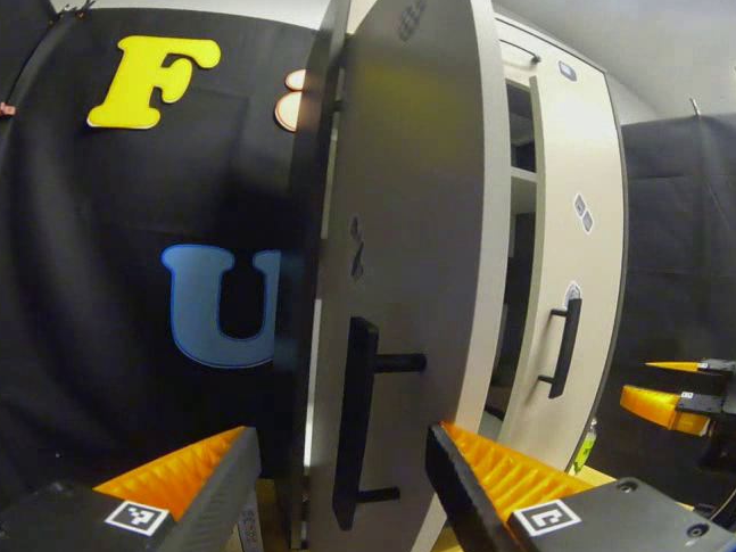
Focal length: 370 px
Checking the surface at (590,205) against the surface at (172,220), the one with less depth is the surface at (590,205).
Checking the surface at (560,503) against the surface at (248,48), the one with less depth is the surface at (560,503).
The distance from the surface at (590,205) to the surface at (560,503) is 21 inches.
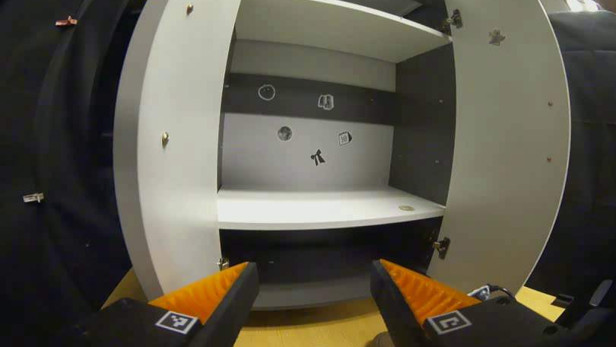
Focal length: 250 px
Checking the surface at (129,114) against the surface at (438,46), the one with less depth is the surface at (129,114).
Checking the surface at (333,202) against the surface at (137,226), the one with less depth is the surface at (137,226).
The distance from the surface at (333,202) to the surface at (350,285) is 8 inches.
